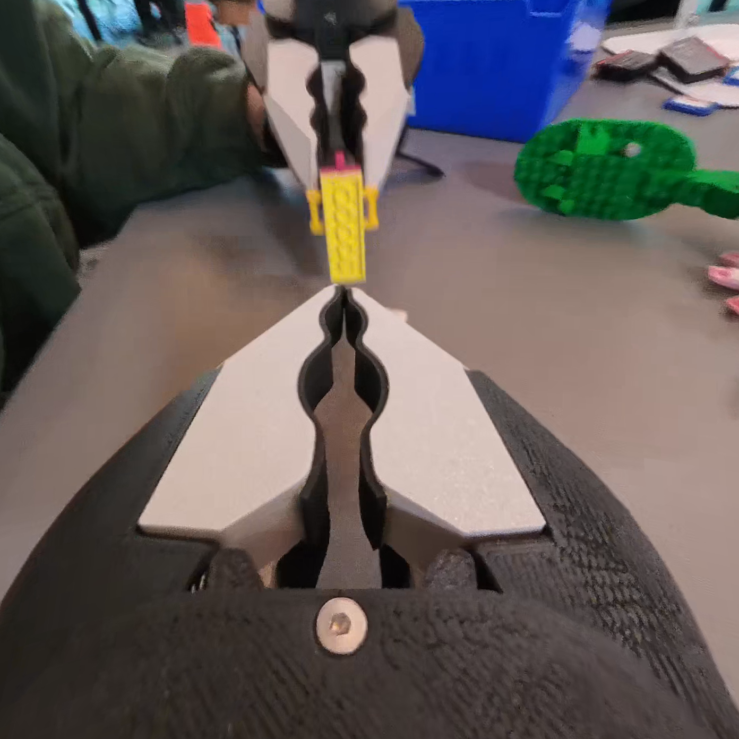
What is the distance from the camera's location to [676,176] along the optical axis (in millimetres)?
238

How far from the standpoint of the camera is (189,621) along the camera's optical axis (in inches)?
2.07

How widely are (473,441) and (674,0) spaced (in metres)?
0.826

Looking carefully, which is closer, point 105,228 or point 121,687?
point 121,687

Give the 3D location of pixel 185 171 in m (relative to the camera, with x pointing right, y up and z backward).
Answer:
(-0.155, 0.166, -0.333)

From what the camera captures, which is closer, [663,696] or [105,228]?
[663,696]

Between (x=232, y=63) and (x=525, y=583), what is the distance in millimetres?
392

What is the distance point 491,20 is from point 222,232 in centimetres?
24.9

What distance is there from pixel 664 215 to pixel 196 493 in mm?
327

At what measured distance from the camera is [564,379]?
208mm

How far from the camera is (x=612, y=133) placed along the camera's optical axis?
236 millimetres

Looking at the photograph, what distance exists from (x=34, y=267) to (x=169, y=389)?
123mm

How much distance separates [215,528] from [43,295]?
0.881 ft

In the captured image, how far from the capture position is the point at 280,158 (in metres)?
0.337

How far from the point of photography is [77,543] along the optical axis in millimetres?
63

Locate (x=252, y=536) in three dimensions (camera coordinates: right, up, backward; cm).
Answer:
(-1.8, -2.5, -6.8)

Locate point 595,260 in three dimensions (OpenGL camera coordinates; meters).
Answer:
(0.133, 0.066, -0.258)

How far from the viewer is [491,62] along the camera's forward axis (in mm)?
314

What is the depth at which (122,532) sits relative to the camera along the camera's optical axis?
6.5 centimetres

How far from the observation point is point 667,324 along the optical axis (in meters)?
0.224
